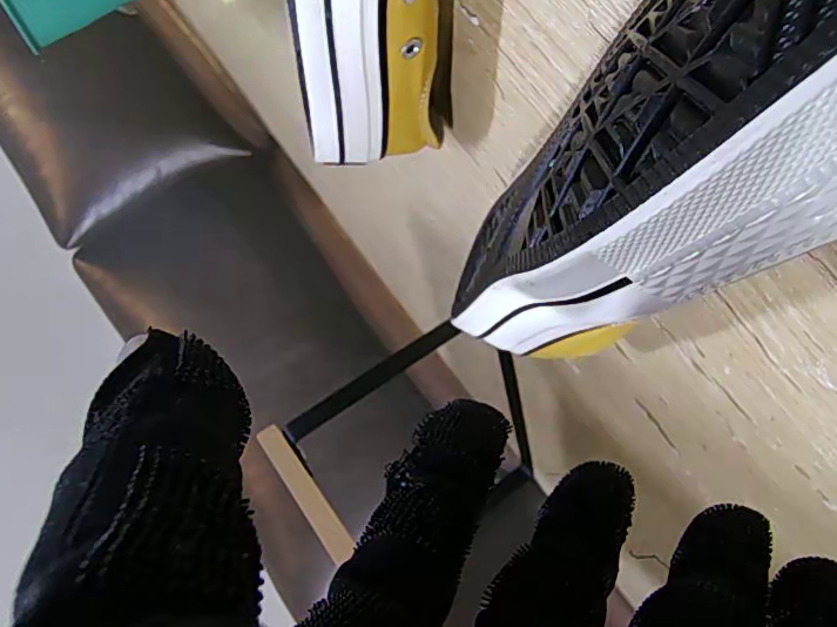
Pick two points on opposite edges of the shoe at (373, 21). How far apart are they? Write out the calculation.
Actual span: about 5.6 cm
Edges: (291, 25), (437, 19)
Span in the image = sqrt((437 - 291)^2 + (25 - 19)^2) = 146 px
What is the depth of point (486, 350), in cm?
44.6
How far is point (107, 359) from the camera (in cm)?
54.6
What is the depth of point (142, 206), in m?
0.59
